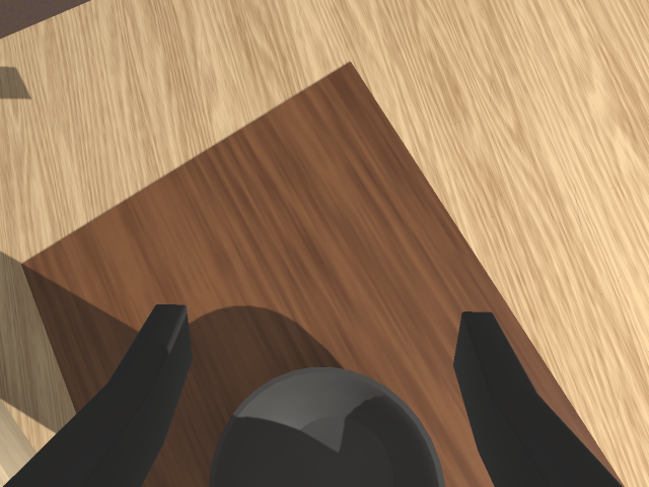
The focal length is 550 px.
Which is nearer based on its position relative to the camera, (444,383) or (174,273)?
(444,383)

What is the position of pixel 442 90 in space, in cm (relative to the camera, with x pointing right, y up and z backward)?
(7.7, 9.9, -35.6)

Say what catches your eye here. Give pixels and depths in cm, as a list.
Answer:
- bowl [325,436]: 32.2 cm

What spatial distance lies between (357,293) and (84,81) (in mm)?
266

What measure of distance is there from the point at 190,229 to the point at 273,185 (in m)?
0.065

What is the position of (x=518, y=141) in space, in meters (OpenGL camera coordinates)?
(0.120, 0.063, -0.339)

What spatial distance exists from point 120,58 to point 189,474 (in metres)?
0.301

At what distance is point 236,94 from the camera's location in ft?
1.270

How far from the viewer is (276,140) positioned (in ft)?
1.222

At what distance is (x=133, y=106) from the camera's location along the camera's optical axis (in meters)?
0.403

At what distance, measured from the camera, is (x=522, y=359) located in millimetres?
312

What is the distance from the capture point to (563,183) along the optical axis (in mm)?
328

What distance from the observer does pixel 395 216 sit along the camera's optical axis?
0.345 metres

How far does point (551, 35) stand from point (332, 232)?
0.616 ft

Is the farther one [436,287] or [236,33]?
[236,33]

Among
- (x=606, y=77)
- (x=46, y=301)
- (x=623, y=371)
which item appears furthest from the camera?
(x=46, y=301)

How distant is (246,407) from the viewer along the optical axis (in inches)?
11.77

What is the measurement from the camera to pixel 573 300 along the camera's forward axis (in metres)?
0.314
